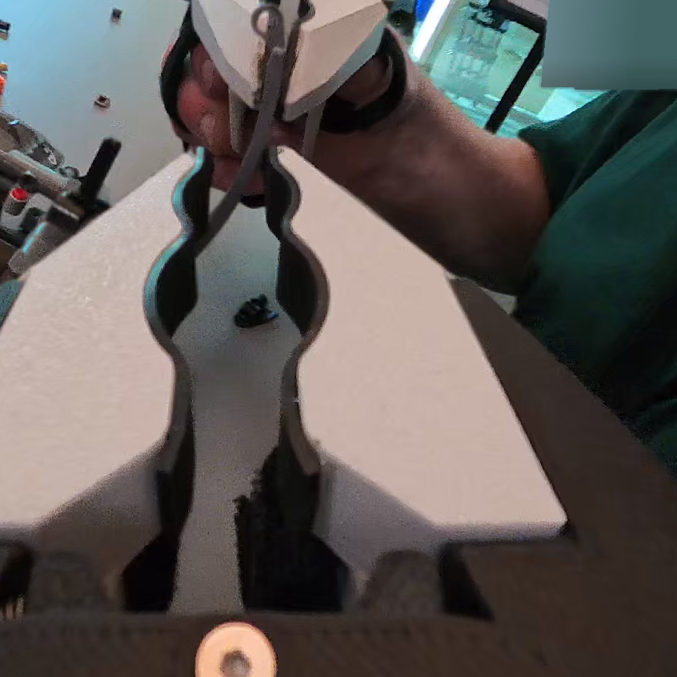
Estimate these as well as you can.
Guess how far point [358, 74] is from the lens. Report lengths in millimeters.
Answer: 238 mm
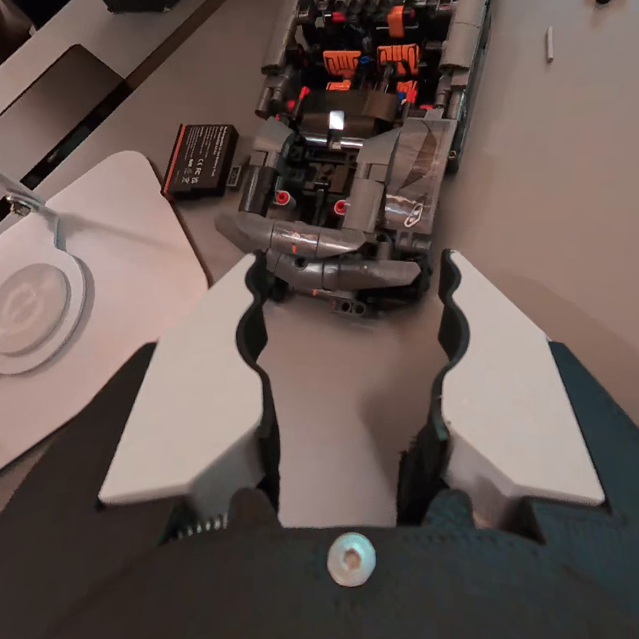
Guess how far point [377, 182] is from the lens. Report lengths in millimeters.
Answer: 168 mm
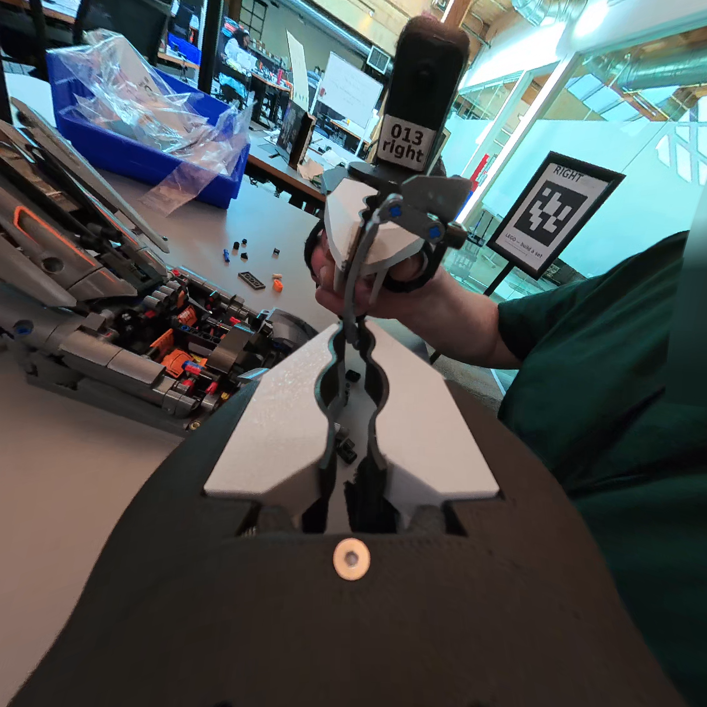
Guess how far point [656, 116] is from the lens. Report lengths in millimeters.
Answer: 3007 mm
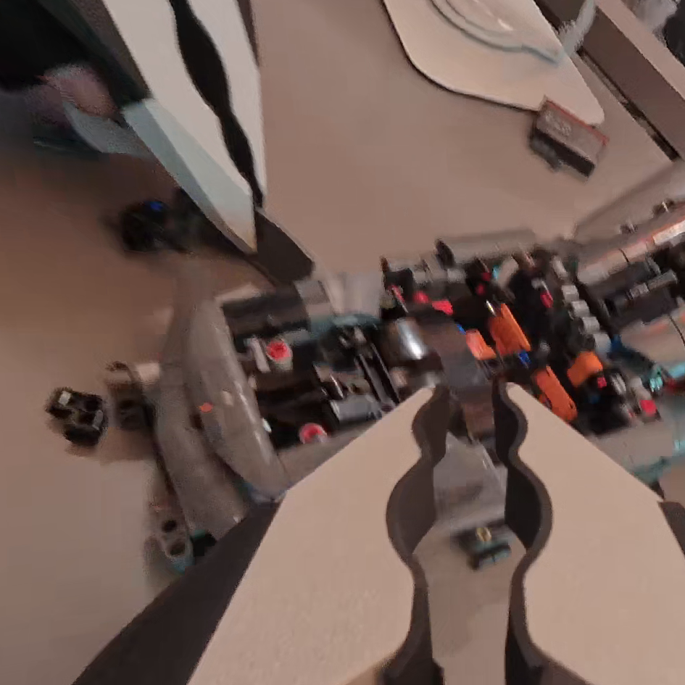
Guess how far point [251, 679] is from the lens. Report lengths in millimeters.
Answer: 65 mm
